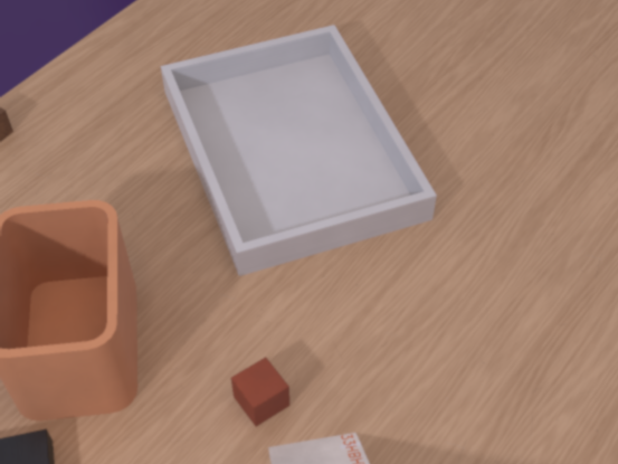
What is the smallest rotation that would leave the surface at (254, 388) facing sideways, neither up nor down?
90 deg.
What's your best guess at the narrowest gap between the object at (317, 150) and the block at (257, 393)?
8.2 centimetres.
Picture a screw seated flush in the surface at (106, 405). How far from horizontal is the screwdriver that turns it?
0 deg.
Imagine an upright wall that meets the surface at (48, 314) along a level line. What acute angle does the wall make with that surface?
90 deg.
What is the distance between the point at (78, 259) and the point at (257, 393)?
15.8 centimetres.
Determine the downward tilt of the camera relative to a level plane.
51 deg.
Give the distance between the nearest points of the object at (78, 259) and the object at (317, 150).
6.8 centimetres.
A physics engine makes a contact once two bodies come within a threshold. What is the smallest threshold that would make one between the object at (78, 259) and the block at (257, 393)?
6.1 centimetres.
